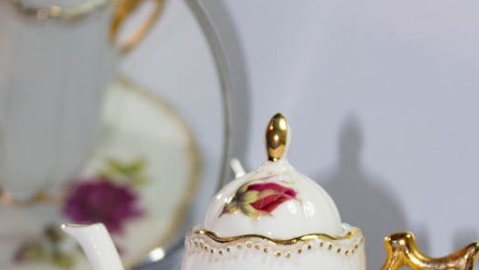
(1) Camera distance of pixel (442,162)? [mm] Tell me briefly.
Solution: Maybe 728 mm.
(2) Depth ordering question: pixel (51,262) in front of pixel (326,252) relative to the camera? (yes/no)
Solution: no
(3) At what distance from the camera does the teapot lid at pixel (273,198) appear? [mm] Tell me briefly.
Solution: Estimated at 586 mm.
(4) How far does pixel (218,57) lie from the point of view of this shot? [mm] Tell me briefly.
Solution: Depth: 733 mm.
